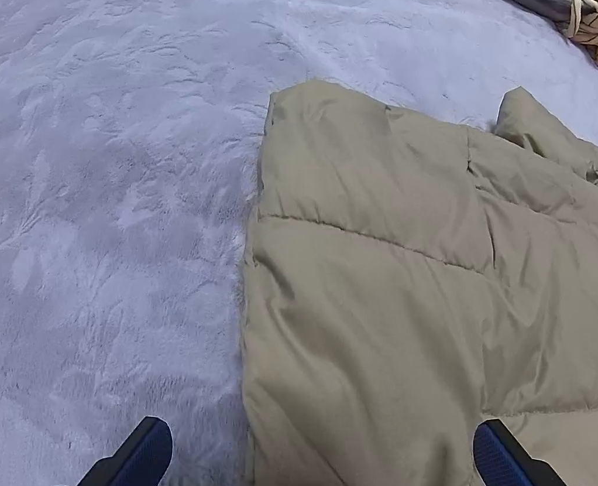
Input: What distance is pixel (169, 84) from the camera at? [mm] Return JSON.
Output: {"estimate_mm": 229}
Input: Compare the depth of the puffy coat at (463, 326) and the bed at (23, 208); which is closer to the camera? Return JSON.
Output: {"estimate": "puffy coat"}
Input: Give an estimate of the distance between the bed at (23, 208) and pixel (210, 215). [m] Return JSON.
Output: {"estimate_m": 0.131}
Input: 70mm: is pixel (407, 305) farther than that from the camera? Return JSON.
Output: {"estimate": true}
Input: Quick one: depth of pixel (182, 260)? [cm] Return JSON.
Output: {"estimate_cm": 18.4}
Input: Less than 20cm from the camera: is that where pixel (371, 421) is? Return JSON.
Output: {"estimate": true}
